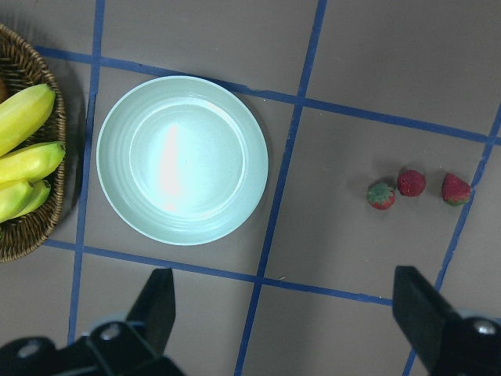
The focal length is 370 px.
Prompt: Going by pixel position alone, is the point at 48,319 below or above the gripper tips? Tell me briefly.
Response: The point at 48,319 appears below the gripper tips in the camera image.

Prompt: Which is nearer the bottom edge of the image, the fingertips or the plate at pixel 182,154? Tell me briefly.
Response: The fingertips are closer to the bottom edge than the plate at pixel 182,154.

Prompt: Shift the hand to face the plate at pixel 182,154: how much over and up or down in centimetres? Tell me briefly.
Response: Move the gripper 10.7 centimetres left and 1.9 centimetres up.

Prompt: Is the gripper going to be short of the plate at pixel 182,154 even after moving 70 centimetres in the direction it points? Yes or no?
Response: no

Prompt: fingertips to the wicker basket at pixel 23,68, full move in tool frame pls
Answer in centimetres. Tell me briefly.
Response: Looks like 27.6 centimetres left, 11.6 centimetres up and 26.9 centimetres forward.

